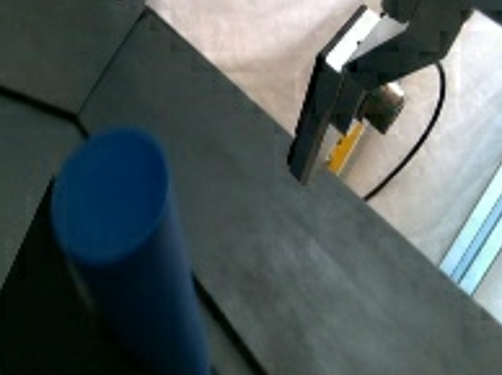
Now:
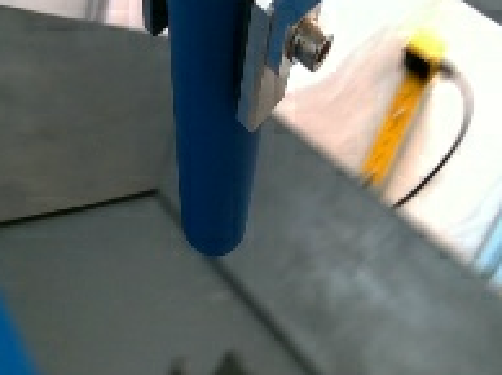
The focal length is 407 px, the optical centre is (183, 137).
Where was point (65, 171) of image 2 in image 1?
out of view
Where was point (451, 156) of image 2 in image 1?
[415, 154]
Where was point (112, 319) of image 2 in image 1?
out of view
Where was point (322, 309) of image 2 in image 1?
[262, 276]
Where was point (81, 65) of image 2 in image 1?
out of view
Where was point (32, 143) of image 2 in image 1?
out of view
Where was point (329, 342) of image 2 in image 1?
[268, 316]
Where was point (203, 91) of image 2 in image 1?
moved
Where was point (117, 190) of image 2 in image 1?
[27, 87]
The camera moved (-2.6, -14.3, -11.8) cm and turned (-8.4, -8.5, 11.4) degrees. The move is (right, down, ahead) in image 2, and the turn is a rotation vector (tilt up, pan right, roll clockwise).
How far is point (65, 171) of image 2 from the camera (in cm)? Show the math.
Match in image 1: out of view, so can't triangulate
Depth ~ 54.6 cm
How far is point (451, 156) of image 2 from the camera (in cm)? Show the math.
Match in image 1: (415, 154)
Lens distortion: small
Corrected for the turn = (415, 154) rotated by (8.4, 8.5, -11.4) degrees = (499, 35)
Disparity in y = 35 - 156 = -121 px
Pixels from centre = 35 - 137 = -102 px
Depth = (focal length * move down - pixels from centre * move ahead) / disparity = (407 * (-14.3) - (-102) * (-11.8)) / (-121) = (-5820.1 - 1203.6) / (-121) = -7023.7 / (-121) = 58.0 cm
